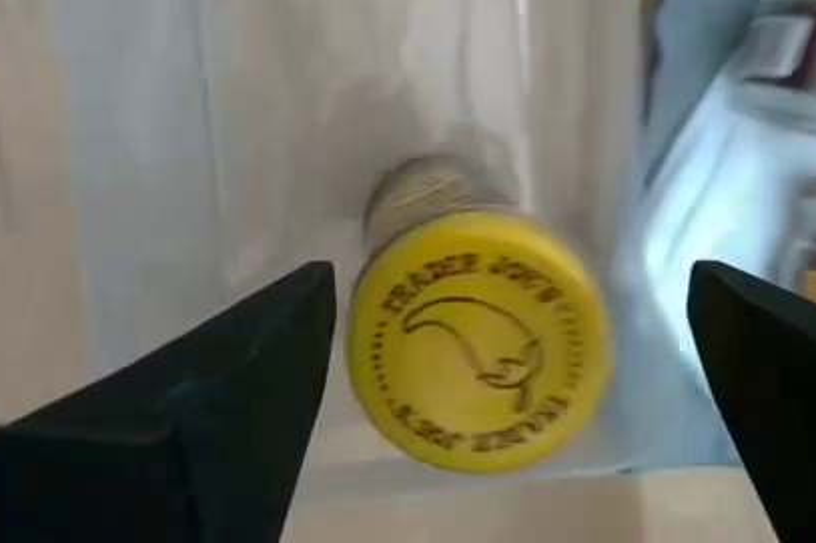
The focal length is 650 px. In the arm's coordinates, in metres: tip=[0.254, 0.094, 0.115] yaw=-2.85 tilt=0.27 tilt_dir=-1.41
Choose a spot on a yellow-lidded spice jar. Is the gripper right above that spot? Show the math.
Yellow-lidded spice jar: at (480, 339)
Spot straight below the gripper: (514, 286)
Error right in the image: about -0.006 m
Error up in the image: about -0.009 m
Image right, in the arm's axes = (cos(yaw), sin(yaw)) = (cos(-2.85), sin(-2.85)) = (-0.958, -0.287)
Image up, in the arm's axes = (-sin(yaw), cos(yaw)) = (0.287, -0.958)
Move = error right * image right + error up * image up = -0.006 * (-0.958, -0.287) + (-0.009) * (0.287, -0.958) = (0.003, 0.010) m
Target = tip + move = (0.254, 0.094) + (0.003, 0.010) = (0.257, 0.104) m
Length of the move = sqrt(0.003^2 + 0.010^2) = 0.010 m
Lined up (within 0.02 m)? 0.010 < 0.02, so yes
